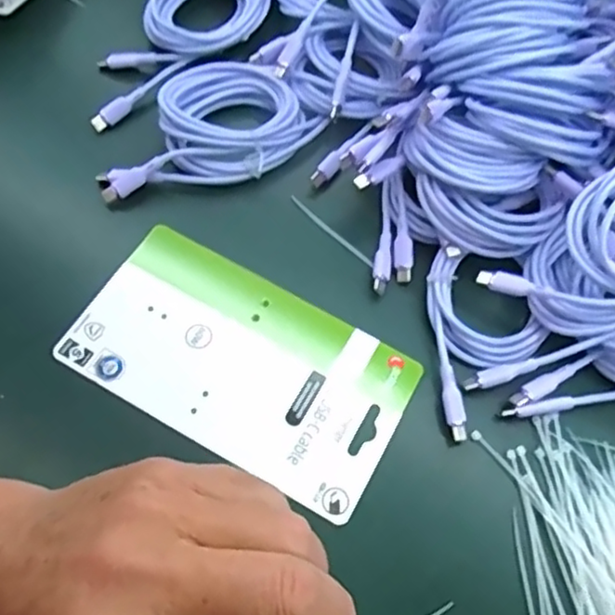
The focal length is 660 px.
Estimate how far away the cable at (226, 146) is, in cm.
40.9
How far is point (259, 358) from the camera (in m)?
0.359
